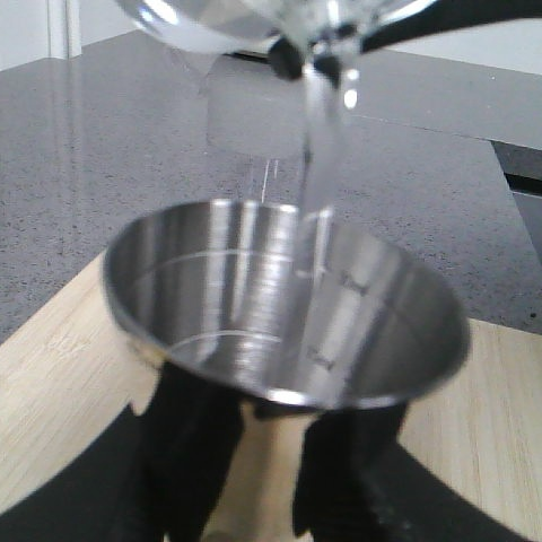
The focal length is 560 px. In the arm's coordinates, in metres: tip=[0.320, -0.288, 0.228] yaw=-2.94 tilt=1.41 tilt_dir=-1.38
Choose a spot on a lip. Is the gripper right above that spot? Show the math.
Lip: pixel (317, 51)
Spot straight below the gripper: (242, 406)
Gap right in the picture ~ 0.006 m
Gap up in the picture ~ 0.006 m
Picture right, in the arm's axes = (cos(yaw), sin(yaw)) = (cos(-2.94), sin(-2.94)) = (-0.980, -0.200)
Picture up, in the arm's axes = (-sin(yaw), cos(yaw)) = (0.200, -0.980)
Move = gap right * picture right + gap up * picture up = 0.006 * (-0.980, -0.200) + 0.006 * (0.200, -0.980) = (-0.005, -0.007) m
Target = tip + move = (0.320, -0.288) + (-0.005, -0.007) = (0.315, -0.295) m
Distance to move = sqrt((-0.005)**2 + (-0.007)**2) = 0.009 m
Lined up (within 0.02 m)? 0.009 < 0.02, so yes
